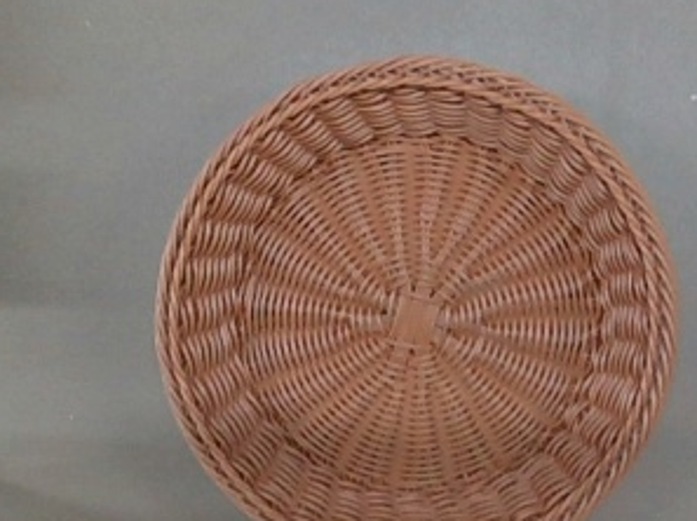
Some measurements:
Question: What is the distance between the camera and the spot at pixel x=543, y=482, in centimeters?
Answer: The spot at pixel x=543, y=482 sits about 52.4 cm away.

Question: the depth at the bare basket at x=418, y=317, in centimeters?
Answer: Its depth is about 54.9 cm.

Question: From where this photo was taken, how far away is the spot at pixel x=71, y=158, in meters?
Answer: I'd say 0.585 m.

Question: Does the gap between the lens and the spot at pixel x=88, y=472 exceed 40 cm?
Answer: Yes.

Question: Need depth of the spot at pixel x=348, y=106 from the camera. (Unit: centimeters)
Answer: 52.1 cm or so.

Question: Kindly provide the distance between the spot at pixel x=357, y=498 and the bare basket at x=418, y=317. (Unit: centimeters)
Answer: Somewhere around 11.6 cm.

